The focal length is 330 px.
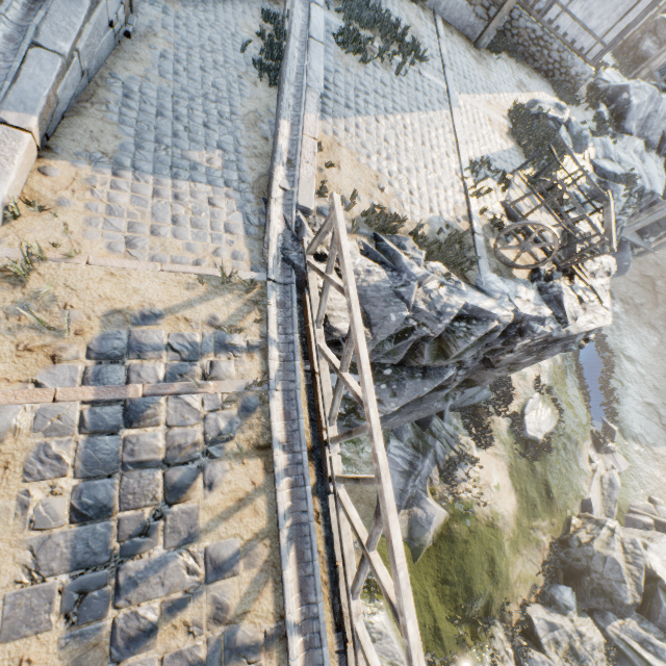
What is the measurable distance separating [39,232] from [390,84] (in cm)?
808

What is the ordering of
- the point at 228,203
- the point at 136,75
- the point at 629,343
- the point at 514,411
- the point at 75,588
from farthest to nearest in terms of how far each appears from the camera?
the point at 629,343 → the point at 514,411 → the point at 136,75 → the point at 228,203 → the point at 75,588

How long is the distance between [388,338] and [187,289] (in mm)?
3547

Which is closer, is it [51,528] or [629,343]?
[51,528]

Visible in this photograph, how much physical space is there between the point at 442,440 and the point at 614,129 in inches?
601

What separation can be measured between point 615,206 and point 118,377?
618 inches

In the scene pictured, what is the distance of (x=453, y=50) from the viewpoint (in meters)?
10.4

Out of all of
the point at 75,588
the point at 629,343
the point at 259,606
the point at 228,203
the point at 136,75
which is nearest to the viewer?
the point at 75,588

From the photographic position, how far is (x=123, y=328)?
144 inches

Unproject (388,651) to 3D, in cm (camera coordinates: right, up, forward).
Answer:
(164, -940, 981)

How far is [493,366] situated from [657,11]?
1052 inches

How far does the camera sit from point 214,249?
4.62 m

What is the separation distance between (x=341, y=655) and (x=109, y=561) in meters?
2.52

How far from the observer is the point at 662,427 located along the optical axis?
81.6 ft

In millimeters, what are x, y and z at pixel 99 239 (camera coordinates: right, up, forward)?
(-2806, 1119, 4000)

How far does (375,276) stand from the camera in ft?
17.6

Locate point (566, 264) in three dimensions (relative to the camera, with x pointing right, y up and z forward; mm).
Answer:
(4922, 1436, 7016)

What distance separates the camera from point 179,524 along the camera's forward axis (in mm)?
3271

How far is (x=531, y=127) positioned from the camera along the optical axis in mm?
10688

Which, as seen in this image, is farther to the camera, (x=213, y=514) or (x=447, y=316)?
(x=447, y=316)

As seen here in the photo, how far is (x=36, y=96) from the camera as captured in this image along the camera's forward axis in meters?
4.11

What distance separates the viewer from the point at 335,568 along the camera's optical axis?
371cm

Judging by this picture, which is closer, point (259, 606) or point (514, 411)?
point (259, 606)
